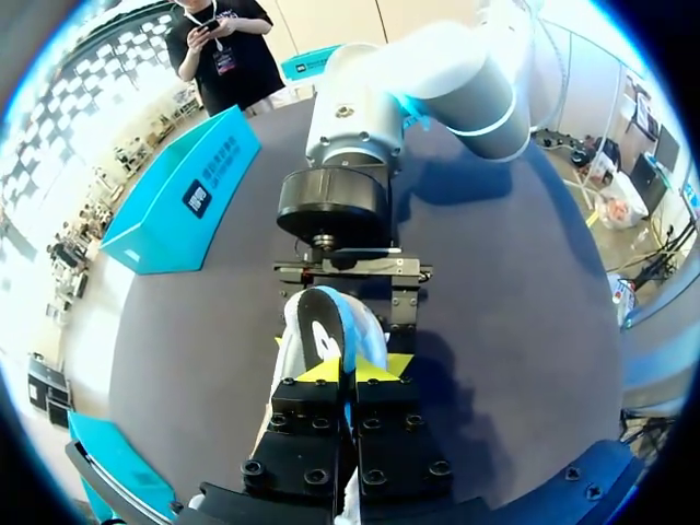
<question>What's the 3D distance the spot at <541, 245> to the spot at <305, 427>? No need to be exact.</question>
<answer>about 32 centimetres</answer>
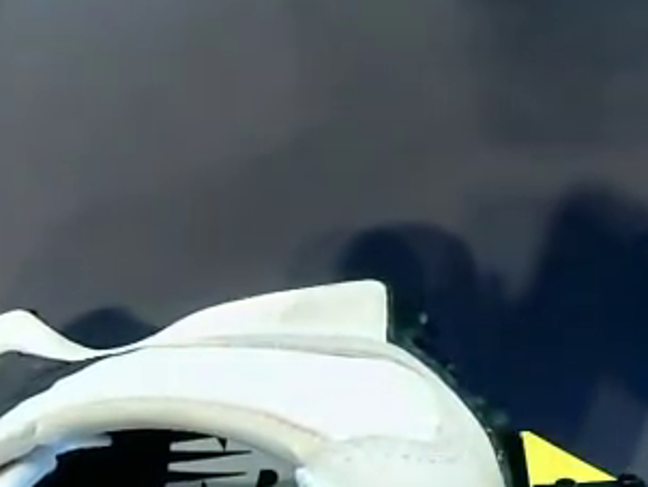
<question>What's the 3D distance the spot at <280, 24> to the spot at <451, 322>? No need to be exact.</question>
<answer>about 19 centimetres</answer>
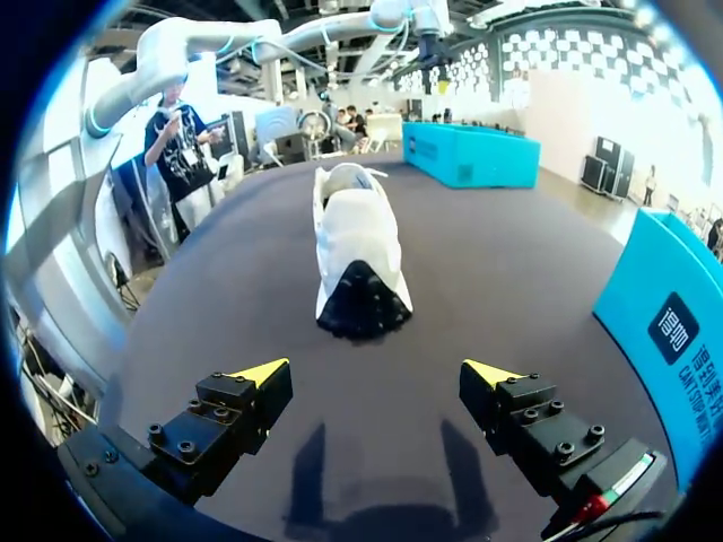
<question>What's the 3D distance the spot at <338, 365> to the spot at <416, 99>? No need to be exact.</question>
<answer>about 766 centimetres</answer>
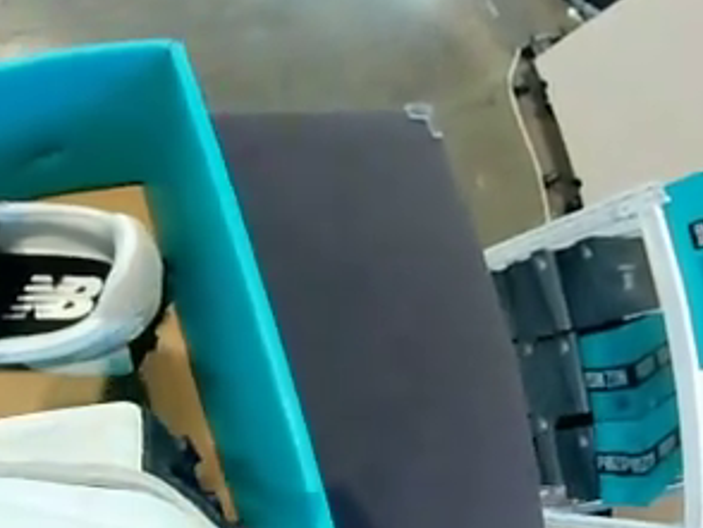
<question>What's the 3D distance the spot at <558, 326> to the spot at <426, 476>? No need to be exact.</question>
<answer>about 97 centimetres</answer>
